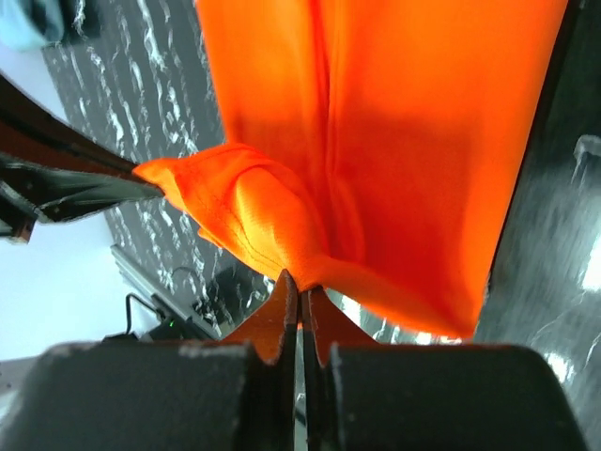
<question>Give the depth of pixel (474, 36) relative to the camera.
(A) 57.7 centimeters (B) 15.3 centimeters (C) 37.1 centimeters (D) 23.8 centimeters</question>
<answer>(B) 15.3 centimeters</answer>
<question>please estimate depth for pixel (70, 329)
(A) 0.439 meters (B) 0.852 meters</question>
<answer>(B) 0.852 meters</answer>
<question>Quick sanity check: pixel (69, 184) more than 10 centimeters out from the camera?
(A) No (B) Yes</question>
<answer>(B) Yes</answer>
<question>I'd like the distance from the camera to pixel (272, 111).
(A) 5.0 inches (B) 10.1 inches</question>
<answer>(B) 10.1 inches</answer>
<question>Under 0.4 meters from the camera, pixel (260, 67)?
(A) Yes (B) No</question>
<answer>(A) Yes</answer>
